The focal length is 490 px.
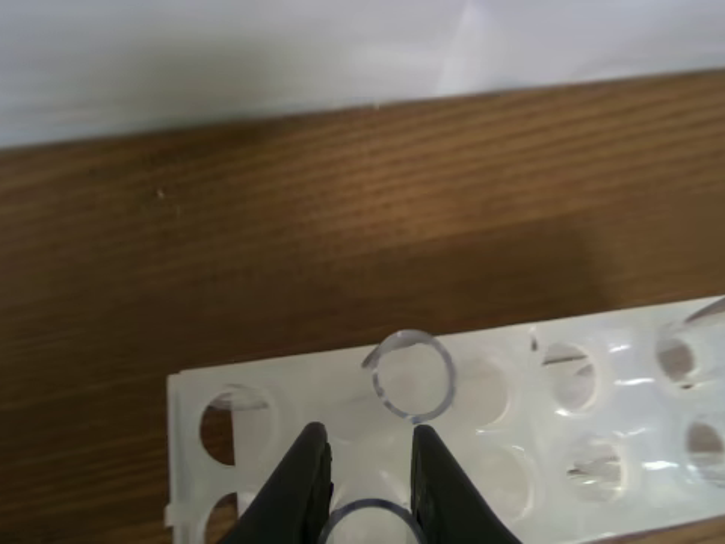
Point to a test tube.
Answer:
[372,523]

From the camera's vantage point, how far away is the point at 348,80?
23.7 cm

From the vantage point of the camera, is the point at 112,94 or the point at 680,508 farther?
the point at 112,94

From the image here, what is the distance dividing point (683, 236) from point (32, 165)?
1.054 feet

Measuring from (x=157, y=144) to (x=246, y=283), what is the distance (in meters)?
0.085

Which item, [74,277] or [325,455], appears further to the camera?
[74,277]

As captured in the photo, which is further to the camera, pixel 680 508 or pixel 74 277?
pixel 74 277

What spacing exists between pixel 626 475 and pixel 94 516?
18.6 cm

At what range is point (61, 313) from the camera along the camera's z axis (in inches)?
8.26

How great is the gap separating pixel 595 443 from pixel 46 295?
219mm

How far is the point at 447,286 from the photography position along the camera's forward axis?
22.6cm

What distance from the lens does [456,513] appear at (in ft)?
0.212

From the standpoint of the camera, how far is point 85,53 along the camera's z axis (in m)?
0.196

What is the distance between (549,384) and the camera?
128 mm

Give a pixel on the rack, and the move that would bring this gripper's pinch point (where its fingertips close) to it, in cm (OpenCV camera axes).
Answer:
[502,423], offset (3.5, 0.3, 2.9)

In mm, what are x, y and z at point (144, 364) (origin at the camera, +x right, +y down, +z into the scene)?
(-91, 39, 205)

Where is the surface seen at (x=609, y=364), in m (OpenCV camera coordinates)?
(0.066, 0.025, 0.130)

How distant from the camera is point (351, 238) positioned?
230mm

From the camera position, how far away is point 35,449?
0.628ft
